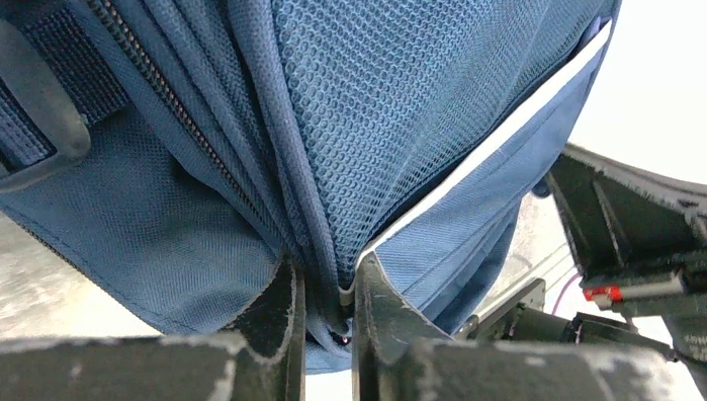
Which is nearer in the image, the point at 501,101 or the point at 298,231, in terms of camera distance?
the point at 298,231

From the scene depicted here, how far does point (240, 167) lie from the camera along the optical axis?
10.4 cm

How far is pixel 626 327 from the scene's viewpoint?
42.1cm

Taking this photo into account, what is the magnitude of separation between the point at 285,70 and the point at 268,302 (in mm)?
49

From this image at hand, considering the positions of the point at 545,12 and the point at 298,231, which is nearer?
the point at 298,231

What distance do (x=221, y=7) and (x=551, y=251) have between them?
62.1cm

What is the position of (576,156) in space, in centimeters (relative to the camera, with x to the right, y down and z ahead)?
(12.8, -2.5, 25.6)

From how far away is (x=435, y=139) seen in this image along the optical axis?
0.431 ft

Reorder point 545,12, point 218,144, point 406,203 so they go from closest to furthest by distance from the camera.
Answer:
point 218,144 → point 406,203 → point 545,12

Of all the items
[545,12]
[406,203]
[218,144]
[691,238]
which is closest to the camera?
[218,144]

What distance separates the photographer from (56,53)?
0.396 ft

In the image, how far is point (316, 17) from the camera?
8.9 centimetres

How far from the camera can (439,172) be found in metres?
0.14

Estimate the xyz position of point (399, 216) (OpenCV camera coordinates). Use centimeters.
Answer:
(1.3, 0.5, 13.2)

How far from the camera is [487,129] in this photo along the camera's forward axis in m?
0.15

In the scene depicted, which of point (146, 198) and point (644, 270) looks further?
point (644, 270)

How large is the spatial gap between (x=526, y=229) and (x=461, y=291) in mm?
298

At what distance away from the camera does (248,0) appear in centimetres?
8.0

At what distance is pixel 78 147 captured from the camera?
121 millimetres

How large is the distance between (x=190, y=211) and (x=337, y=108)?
8.2 centimetres

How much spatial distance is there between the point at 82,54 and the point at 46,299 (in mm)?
101

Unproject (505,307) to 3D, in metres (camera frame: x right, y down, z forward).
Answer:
(0.173, 0.122, 0.504)

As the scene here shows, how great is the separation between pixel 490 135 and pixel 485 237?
0.300 feet
